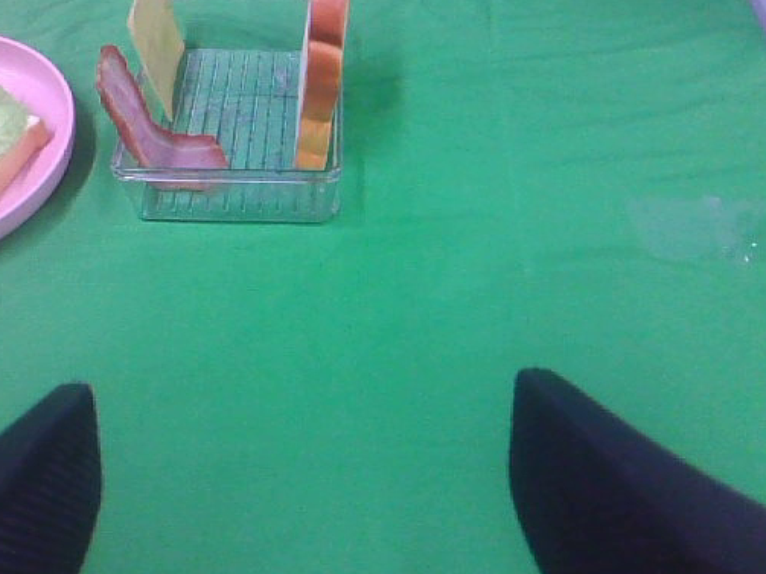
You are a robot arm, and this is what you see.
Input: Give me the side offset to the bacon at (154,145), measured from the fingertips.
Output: left by 8 cm
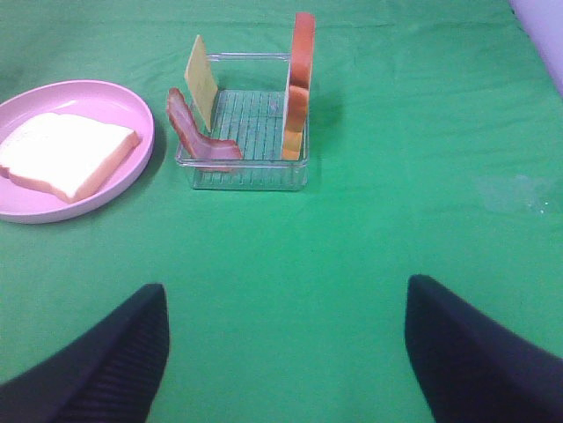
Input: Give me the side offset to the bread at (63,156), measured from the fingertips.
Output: left by 22 cm
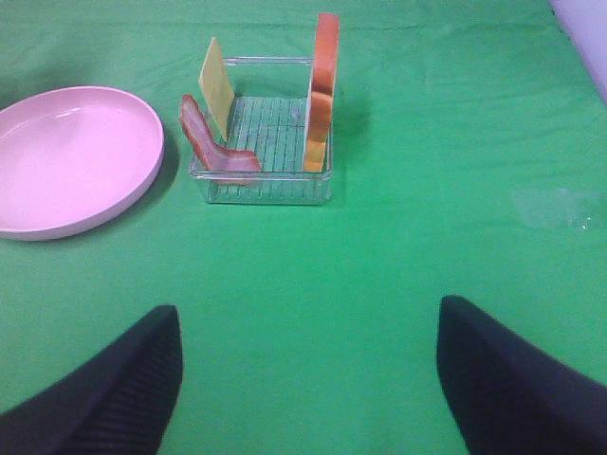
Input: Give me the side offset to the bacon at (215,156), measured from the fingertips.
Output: left by 8 cm
